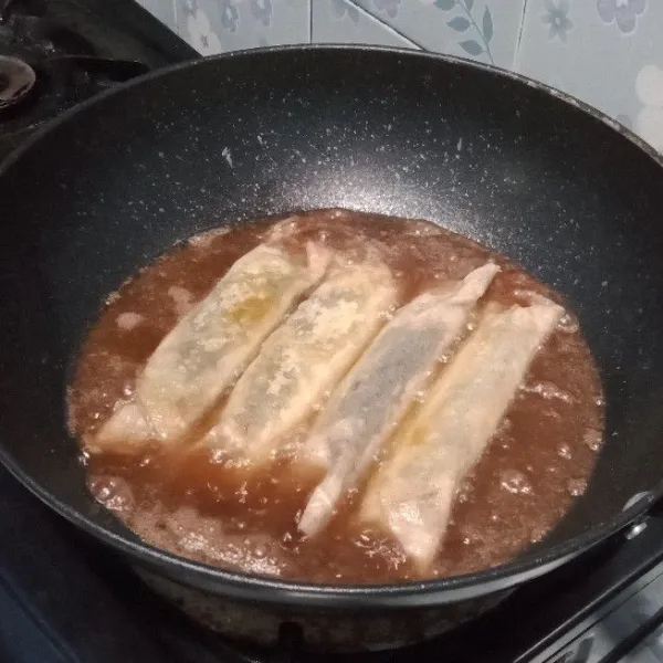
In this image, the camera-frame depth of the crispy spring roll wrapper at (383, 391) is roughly 50.9 centimetres.
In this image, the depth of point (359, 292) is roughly 55.1 centimetres.
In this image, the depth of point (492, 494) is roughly 48.0 centimetres.
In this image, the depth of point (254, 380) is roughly 51.1 centimetres.
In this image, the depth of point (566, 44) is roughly 54.2 centimetres.
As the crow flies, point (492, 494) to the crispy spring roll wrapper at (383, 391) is 6.3 centimetres.
